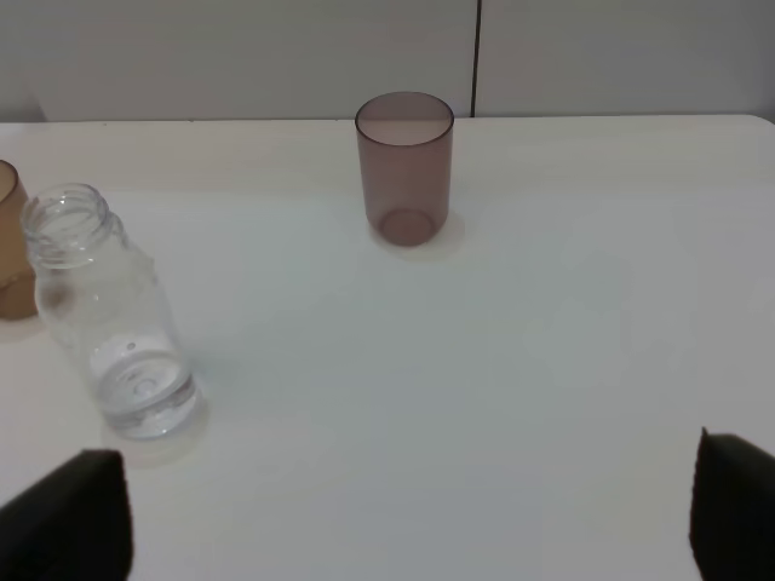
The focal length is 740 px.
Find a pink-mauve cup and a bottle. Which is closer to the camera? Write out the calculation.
Pink-mauve cup: at (405, 168), depth ≈ 50.1 cm
Bottle: at (107, 314), depth ≈ 38.0 cm
Compare the depths: 38.0 < 50.1
Closer to the camera: bottle
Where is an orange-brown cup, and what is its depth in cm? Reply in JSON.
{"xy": [13, 249], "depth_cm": 48.1}
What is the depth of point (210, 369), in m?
0.477
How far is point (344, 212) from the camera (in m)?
0.588
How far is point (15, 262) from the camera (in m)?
0.487
